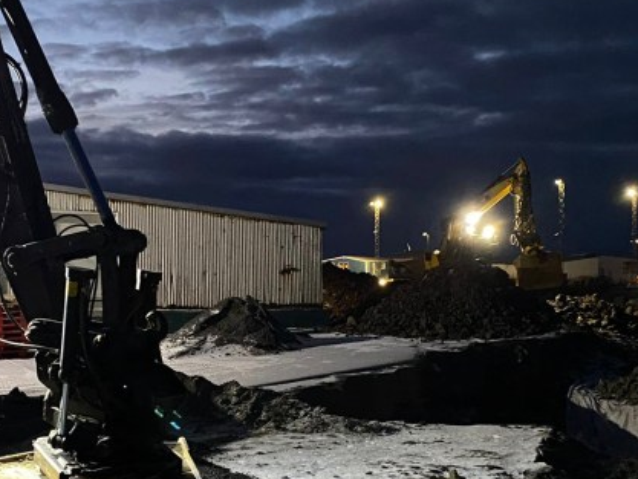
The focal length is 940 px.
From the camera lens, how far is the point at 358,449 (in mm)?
9263

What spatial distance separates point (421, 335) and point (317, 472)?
46.6 feet

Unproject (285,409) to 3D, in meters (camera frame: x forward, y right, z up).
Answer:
(11.35, -0.41, -2.07)

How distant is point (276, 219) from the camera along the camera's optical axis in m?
25.6

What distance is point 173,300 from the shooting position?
23.9 meters

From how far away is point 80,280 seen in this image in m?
4.89

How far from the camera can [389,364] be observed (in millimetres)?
16337

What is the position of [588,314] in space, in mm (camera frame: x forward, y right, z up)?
(27405, 7925, -2220)

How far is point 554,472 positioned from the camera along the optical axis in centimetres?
794

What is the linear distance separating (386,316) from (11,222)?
18839mm

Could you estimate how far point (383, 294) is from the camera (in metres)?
30.4

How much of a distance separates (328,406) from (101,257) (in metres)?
9.08

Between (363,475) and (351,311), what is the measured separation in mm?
20631

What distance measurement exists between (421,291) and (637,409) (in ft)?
28.9

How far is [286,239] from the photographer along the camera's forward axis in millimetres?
25809

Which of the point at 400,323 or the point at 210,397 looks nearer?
the point at 210,397

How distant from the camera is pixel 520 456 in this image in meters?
8.56

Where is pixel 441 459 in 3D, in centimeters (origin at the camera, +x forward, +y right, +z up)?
(860, 114, -205)

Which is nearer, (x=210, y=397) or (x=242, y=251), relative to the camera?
(x=210, y=397)

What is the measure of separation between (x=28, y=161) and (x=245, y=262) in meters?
19.5
